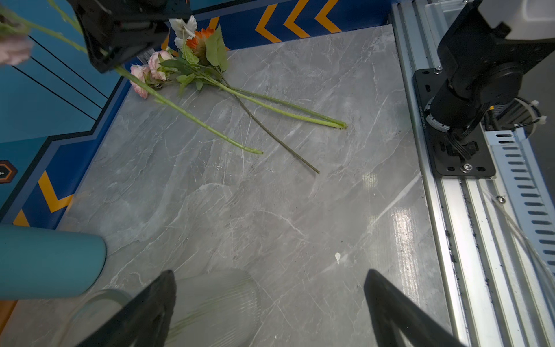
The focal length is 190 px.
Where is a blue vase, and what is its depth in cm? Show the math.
Pixel: (51, 262)
Edge pixels: (53, 230), (53, 297)
Apparent size = 297 - 230 = 67 px
Physical size ~ 10.0 cm
Distance from the camera = focal length * physical size / apparent size = 190 * 10.0 / 67 = 28.4 cm
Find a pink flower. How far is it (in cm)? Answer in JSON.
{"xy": [157, 75], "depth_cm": 51.6}
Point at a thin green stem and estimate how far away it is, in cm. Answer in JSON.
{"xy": [241, 90], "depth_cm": 45.8}
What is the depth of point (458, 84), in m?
0.23
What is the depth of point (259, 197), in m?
0.34
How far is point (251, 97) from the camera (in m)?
0.45
